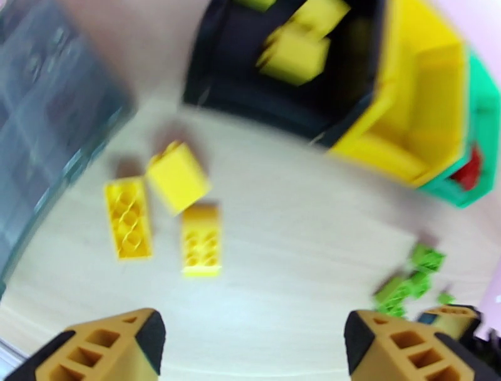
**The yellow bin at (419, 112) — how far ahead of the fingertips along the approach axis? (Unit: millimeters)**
about 190mm

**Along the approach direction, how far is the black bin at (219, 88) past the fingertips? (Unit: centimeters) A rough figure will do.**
about 12cm

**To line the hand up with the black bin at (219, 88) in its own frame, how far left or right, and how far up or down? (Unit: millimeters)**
23mm left, 72mm up

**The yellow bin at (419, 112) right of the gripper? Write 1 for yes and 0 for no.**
1

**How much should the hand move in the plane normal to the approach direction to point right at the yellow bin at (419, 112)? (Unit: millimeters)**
182mm right, 59mm up

